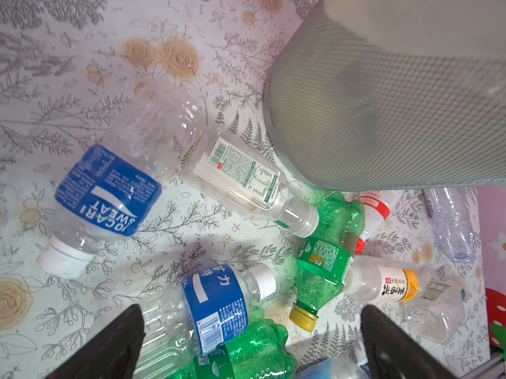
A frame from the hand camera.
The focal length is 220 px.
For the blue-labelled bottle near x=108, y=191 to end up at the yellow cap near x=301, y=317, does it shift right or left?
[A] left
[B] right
B
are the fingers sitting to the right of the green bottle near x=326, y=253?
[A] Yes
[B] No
B
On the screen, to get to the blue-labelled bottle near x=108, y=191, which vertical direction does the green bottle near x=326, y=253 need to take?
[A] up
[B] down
A
